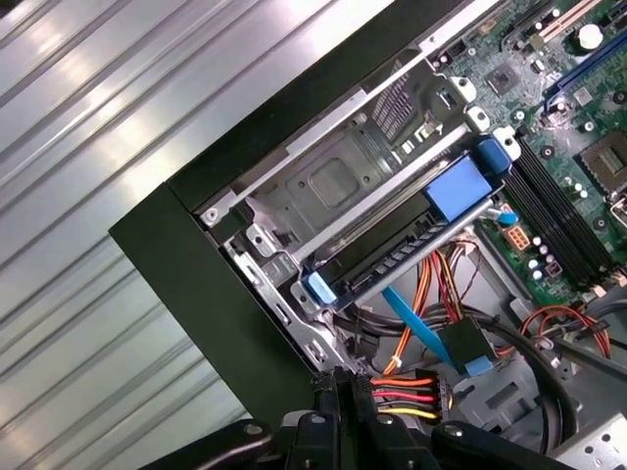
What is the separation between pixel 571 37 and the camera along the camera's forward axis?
0.322 m

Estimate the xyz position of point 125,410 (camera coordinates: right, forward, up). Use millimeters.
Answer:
(-177, 362, -161)

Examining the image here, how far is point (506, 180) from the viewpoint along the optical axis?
0.323 metres

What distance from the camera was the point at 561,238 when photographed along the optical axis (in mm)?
324

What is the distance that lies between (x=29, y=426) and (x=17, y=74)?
32.8 cm

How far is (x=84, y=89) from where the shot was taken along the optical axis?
35.1 cm

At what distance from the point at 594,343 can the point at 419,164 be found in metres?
0.224

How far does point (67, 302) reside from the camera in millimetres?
361

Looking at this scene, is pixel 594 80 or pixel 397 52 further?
pixel 594 80

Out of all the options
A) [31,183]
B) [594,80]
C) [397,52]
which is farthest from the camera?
[31,183]

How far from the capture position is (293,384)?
0.180 meters

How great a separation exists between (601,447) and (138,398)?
1.162 ft

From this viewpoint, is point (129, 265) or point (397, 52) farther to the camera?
point (129, 265)

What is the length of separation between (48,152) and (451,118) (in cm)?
35.3

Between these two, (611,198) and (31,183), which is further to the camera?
(31,183)

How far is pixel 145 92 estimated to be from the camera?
351 millimetres

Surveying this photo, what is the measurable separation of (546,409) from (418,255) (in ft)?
0.450

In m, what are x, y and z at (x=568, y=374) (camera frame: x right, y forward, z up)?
(0.189, 0.283, -0.100)

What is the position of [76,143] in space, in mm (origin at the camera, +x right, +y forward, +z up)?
(-219, 355, 89)

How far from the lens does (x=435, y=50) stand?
182 mm

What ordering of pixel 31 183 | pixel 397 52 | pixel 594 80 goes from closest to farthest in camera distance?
pixel 397 52 → pixel 594 80 → pixel 31 183

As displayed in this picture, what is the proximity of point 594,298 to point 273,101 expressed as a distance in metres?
0.321

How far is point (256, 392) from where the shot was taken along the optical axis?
180 millimetres
